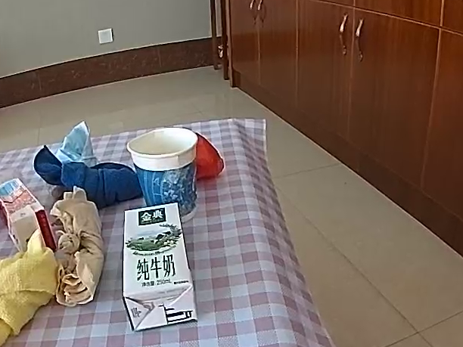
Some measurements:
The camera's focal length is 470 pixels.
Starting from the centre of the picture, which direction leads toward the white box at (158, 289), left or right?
Left
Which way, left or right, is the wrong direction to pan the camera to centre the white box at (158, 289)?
Right
